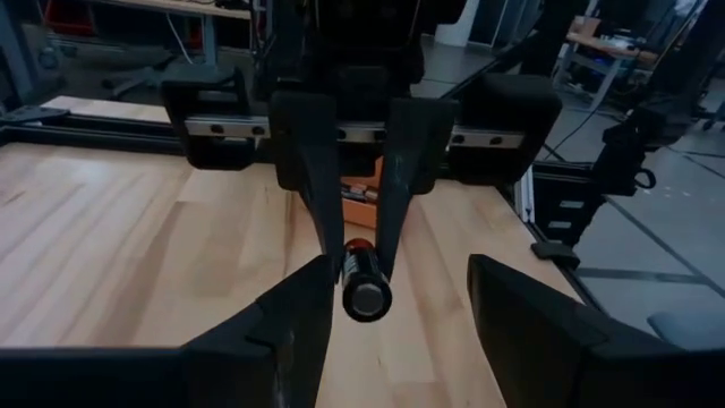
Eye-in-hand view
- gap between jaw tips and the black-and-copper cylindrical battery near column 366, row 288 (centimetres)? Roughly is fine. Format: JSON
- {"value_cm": 1}
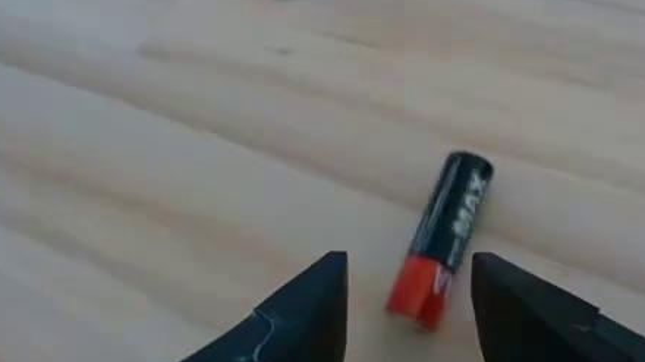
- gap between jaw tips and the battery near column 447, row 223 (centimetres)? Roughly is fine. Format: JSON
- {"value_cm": 2}
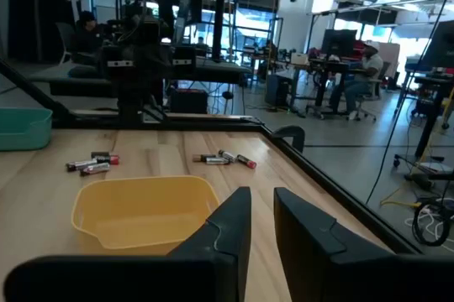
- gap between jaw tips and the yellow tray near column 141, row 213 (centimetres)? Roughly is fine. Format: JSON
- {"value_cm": 30}
